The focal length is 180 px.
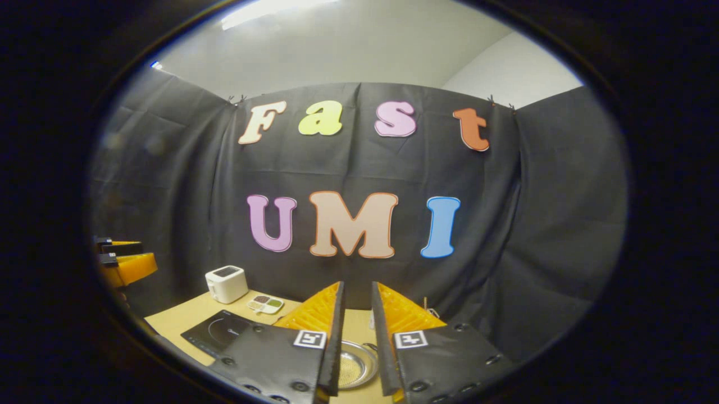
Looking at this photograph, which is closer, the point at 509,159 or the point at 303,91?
the point at 509,159

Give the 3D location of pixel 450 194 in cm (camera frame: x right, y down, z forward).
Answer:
(39.3, -5.8, 72.0)

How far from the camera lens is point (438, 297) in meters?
0.717

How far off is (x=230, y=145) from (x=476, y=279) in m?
1.617

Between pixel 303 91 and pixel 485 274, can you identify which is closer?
pixel 485 274

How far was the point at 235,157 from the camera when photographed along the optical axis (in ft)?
2.683

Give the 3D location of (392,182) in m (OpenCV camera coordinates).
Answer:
(0.133, -0.116, 0.739)

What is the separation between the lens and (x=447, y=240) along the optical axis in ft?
2.351

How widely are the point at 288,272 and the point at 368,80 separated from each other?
1.379 meters

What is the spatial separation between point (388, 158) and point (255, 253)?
0.835m

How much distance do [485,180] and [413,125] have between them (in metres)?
0.461

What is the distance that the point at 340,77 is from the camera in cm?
90.5

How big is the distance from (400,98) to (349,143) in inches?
16.26

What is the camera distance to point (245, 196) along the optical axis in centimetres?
79.4

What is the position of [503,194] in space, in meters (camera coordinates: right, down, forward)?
(0.706, -0.065, 0.685)

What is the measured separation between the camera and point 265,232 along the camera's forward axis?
772 millimetres

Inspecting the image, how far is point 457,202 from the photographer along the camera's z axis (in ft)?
2.343

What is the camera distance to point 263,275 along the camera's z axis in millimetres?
778

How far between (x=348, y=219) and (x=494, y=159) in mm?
810

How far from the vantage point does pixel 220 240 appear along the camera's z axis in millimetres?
794
